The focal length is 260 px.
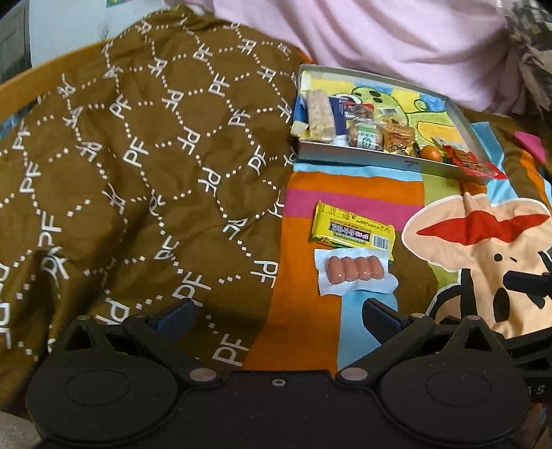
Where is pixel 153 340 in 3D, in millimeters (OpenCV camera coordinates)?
(-42, 34, 74)

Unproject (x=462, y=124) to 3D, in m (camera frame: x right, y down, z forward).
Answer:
(0.389, -0.242, 0.406)

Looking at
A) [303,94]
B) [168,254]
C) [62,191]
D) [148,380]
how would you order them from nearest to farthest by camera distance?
[148,380], [62,191], [168,254], [303,94]

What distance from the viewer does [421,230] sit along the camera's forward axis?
331 mm

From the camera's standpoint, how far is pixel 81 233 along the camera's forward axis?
0.162 metres

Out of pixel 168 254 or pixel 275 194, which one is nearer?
pixel 168 254

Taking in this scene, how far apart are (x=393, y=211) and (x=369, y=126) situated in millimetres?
129

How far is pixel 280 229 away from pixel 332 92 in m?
0.330

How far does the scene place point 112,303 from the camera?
0.592ft

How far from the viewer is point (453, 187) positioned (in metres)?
0.343

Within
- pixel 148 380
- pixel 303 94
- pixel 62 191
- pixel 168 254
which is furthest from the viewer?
pixel 303 94

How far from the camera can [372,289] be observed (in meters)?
0.257

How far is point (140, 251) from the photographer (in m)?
0.235

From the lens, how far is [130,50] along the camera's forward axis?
10.41 inches

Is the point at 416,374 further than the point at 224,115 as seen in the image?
No

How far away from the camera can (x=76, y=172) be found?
0.179 meters

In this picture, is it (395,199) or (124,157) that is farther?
(395,199)

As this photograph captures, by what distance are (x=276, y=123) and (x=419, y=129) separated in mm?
287

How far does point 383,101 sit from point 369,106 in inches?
2.49

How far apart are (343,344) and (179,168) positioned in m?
0.269

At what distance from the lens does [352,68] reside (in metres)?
0.472

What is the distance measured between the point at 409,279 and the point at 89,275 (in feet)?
1.050

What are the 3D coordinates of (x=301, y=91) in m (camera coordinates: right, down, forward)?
(0.041, -0.275, 0.425)
